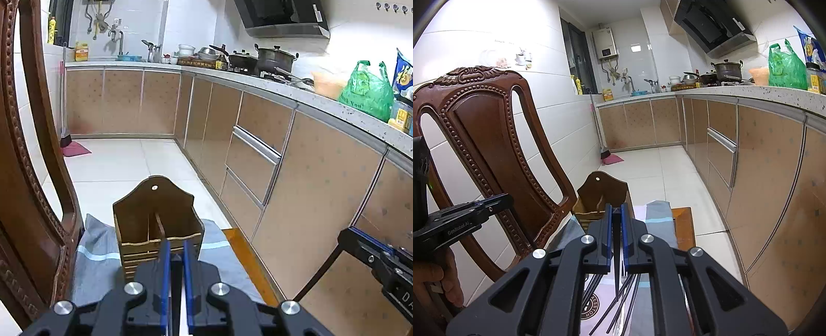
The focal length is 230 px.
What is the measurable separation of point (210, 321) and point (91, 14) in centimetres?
286.8

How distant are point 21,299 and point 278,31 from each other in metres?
1.960

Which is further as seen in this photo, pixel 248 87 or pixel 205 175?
pixel 205 175

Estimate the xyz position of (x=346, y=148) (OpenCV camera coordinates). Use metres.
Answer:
(0.433, -0.067, 0.601)

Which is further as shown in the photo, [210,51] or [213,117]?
[210,51]

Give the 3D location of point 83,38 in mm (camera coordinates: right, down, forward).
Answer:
(-1330, -1529, 2014)

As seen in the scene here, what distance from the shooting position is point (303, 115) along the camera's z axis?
771 mm

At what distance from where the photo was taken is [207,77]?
1572 mm

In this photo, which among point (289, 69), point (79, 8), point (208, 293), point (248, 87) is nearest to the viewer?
point (208, 293)

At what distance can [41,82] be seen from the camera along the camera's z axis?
0.919 ft

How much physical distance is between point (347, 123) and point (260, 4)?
1.366 metres

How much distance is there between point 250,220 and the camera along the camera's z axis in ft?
3.614

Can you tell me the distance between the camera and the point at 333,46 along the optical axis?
1.128 meters

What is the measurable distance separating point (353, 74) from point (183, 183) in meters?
1.289

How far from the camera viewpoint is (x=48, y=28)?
1134mm

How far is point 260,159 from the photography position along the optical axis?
1.012 metres

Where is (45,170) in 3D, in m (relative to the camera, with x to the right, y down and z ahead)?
(-1.110, -0.006, 1.294)

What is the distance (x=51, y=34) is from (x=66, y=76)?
60.6 cm

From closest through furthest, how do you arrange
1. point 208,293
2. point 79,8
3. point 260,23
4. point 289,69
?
point 208,293
point 289,69
point 260,23
point 79,8

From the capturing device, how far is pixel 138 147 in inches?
82.36

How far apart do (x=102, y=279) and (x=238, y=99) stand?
1072 millimetres

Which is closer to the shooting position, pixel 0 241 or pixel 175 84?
pixel 0 241

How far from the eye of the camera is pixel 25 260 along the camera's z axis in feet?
0.603
